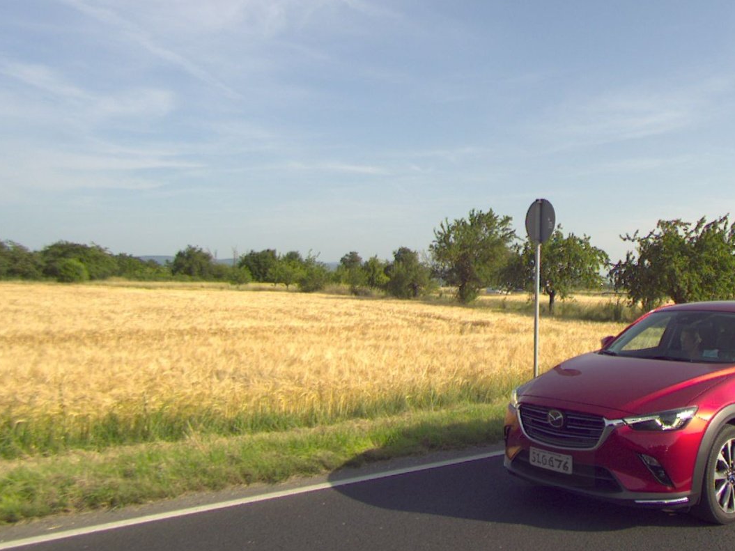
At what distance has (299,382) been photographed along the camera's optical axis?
1074 centimetres

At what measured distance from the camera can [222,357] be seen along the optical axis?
12.7 m

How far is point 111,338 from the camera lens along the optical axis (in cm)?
1883

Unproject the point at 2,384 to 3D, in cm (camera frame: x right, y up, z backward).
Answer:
(-454, -133, -945)

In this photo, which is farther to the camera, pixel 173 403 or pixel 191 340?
pixel 191 340

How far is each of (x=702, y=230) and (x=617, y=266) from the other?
4455 mm

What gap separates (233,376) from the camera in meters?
11.2

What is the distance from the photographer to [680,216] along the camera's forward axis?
32.0m

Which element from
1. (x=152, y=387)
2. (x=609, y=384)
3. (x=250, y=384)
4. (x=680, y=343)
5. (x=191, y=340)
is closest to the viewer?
(x=609, y=384)

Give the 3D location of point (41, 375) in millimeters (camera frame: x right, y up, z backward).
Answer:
(-4477, -1357, -10361)

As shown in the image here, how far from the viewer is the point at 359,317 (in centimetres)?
2699

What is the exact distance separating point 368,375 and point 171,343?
6545 mm

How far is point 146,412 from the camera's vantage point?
29.6 ft

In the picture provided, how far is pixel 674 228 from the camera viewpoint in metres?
33.6

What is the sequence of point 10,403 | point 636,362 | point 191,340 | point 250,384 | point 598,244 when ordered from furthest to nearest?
1. point 598,244
2. point 191,340
3. point 250,384
4. point 10,403
5. point 636,362

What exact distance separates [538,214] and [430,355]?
17.3ft

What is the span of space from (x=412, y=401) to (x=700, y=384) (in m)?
6.58

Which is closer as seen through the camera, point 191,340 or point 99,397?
point 99,397

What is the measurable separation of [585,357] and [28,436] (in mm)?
6178

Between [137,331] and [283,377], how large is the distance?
9.38 metres

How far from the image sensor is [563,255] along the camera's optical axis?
129 feet

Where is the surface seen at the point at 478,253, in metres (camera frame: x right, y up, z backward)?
(7.93, 1.54, -48.80)

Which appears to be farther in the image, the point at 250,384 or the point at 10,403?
the point at 250,384
